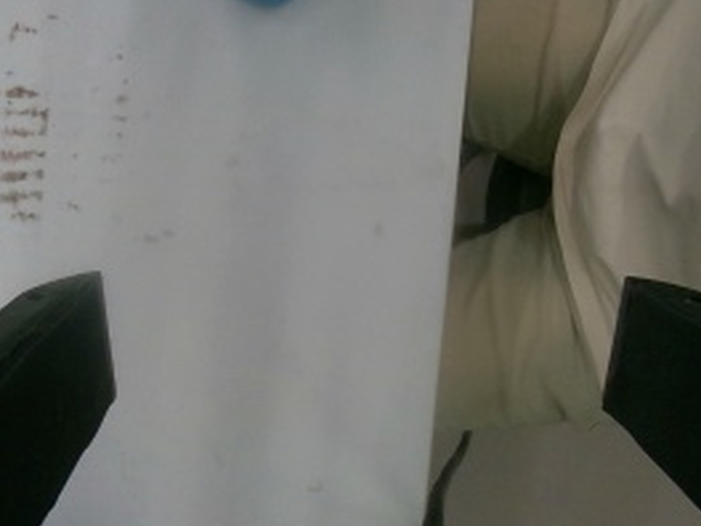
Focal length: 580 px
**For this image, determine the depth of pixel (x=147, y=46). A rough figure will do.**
30 cm.

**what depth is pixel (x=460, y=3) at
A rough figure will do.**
32 cm.

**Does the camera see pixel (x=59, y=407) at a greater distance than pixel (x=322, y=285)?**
Nope.

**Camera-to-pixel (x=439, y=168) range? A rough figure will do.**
32 cm.

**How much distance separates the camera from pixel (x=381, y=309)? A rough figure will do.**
32 cm.

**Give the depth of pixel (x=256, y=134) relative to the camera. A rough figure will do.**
31 cm.

